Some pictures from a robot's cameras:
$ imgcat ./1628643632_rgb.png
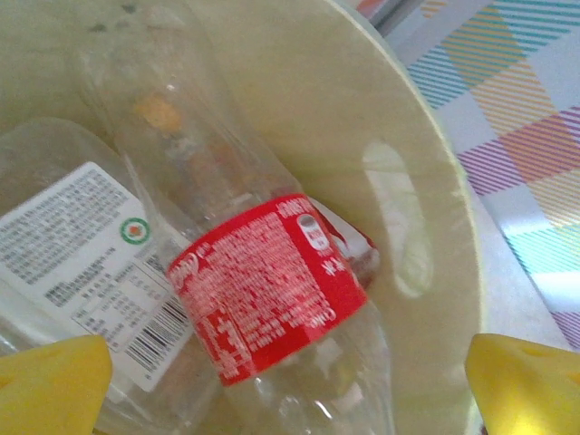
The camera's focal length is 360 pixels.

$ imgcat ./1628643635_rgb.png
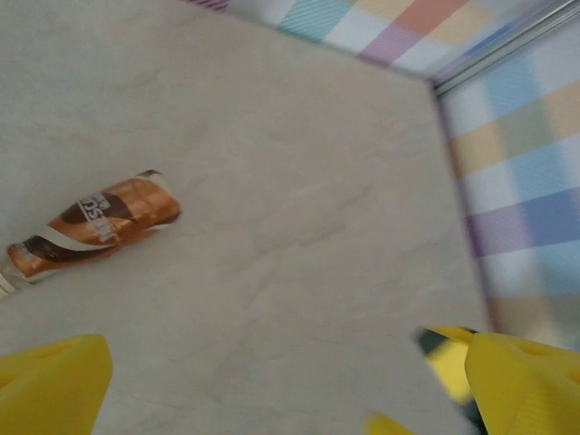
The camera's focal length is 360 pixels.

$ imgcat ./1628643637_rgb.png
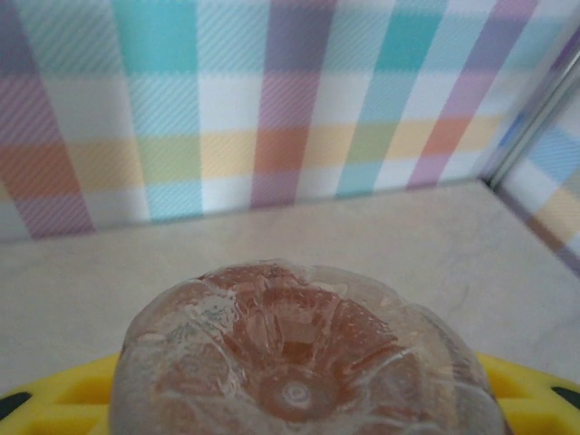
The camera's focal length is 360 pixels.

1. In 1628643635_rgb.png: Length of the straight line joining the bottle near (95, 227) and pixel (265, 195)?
The direct distance between the bottle near (95, 227) and pixel (265, 195) works out to 21.7 cm.
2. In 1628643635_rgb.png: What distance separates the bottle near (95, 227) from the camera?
The distance from the camera to the bottle near (95, 227) is 29.4 cm.
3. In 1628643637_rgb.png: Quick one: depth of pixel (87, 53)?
Relative to the camera, pixel (87, 53) sits at a depth of 39.5 cm.
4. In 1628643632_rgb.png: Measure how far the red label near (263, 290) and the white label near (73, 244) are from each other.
The estimated distance from the white label near (73, 244) to the red label near (263, 290) is 8.3 cm.
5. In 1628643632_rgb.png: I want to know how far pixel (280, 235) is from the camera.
Pixel (280, 235) lies at roughly 11.7 cm from the camera.
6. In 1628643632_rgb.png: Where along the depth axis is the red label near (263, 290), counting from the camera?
From the lens, the red label near (263, 290) is about 11.1 cm away.
